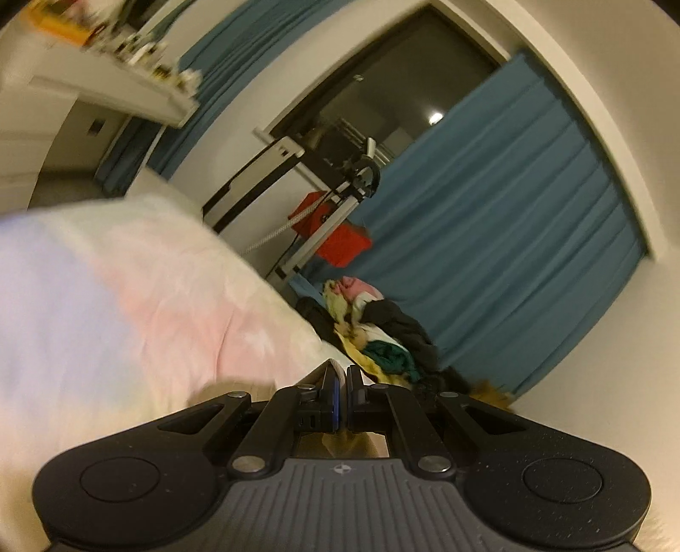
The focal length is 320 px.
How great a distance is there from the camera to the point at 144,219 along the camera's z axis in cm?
48.4

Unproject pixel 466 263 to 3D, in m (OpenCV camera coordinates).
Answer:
(0.692, -0.185, 1.688)

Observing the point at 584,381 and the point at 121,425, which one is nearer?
the point at 121,425

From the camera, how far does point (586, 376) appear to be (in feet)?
5.178

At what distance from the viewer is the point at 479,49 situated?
1457mm

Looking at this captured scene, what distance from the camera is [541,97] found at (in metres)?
1.363

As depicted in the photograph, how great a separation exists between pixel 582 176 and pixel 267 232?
2014mm

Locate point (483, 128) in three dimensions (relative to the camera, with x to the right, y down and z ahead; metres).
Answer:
(0.773, -0.923, 1.447)

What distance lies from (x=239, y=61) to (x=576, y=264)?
94.60 inches

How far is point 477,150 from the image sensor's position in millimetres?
1503

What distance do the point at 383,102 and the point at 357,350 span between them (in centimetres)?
143.5

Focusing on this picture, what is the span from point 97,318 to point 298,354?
392 millimetres

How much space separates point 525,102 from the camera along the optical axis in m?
1.384

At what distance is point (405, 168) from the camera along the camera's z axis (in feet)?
4.969

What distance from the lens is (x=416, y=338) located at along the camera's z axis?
1.413 m

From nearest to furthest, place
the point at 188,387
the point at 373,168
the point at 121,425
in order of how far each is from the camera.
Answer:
the point at 121,425 → the point at 188,387 → the point at 373,168

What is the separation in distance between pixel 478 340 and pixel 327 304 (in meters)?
0.970

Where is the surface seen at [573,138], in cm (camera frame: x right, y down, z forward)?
(145.4, -99.7, 142.6)

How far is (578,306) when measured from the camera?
1745 mm

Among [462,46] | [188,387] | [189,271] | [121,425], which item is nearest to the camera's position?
[121,425]

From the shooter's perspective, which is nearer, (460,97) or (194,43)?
(194,43)

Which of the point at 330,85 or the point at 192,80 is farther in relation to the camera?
the point at 330,85

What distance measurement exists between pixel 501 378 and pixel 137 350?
214.4 cm
